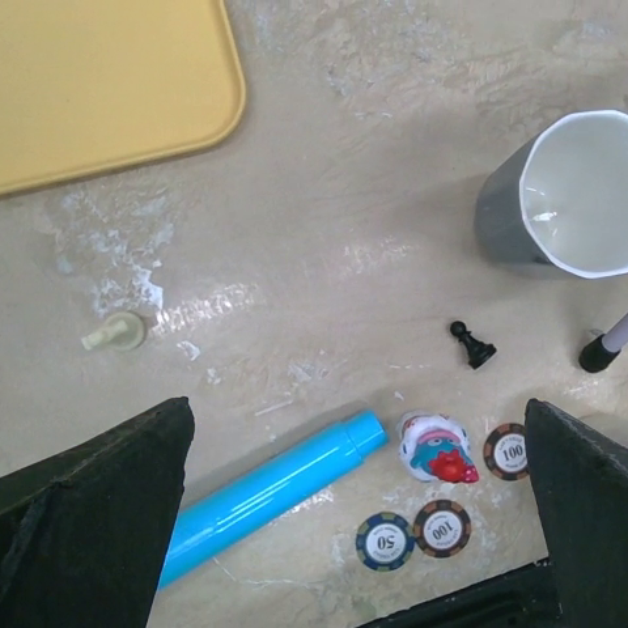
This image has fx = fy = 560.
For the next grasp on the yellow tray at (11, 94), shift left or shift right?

left

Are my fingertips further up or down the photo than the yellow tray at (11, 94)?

Down

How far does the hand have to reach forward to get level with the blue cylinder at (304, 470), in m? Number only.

0.078

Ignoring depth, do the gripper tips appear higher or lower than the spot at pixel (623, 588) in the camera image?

Higher

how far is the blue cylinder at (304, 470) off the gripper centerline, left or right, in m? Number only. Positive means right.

-0.043

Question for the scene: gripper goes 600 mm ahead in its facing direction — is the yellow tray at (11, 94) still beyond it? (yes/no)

No

